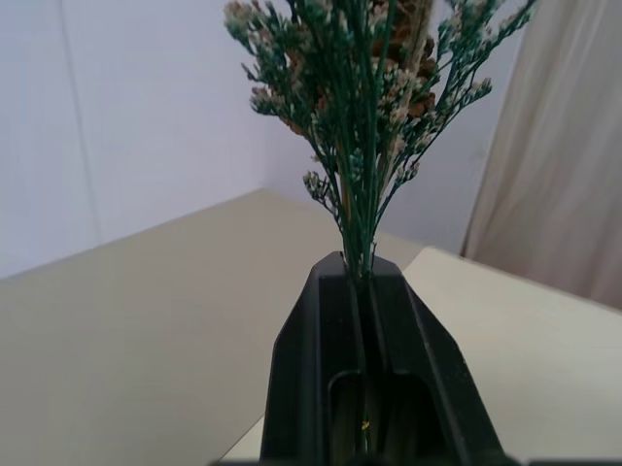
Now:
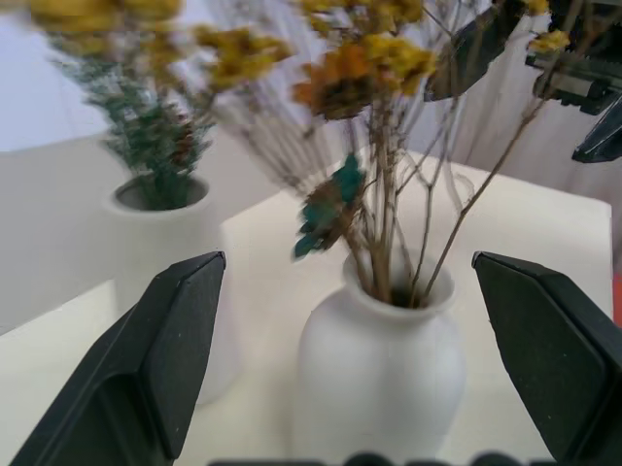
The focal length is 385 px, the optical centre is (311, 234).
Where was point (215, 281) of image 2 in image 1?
on the gripper
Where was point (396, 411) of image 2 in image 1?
out of view
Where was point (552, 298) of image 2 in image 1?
on the gripper
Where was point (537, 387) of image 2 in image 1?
on the gripper
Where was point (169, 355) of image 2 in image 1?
on the gripper
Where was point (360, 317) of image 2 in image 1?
out of view
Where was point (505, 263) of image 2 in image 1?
on the gripper
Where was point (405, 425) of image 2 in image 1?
out of view
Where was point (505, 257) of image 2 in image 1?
on the gripper
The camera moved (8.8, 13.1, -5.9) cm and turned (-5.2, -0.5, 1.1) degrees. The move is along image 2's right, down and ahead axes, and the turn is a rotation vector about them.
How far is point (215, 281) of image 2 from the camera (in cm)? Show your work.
Match in image 1: it moves with the camera, so can't triangulate
Depth by eye: about 9.6 cm
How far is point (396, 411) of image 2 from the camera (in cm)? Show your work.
Match in image 1: out of view, so can't triangulate
Depth by eye: about 15.6 cm
